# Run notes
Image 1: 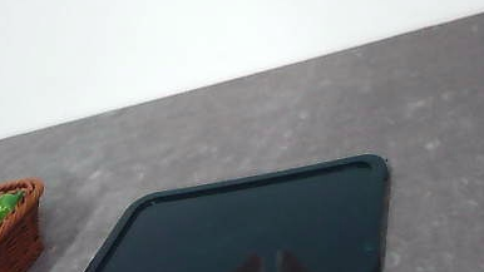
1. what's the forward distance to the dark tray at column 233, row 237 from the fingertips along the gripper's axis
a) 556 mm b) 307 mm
b
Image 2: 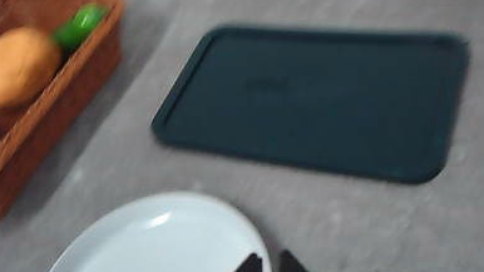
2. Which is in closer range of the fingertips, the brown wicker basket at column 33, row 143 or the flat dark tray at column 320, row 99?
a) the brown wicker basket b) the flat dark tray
b
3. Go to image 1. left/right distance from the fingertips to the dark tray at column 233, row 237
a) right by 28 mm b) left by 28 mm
b
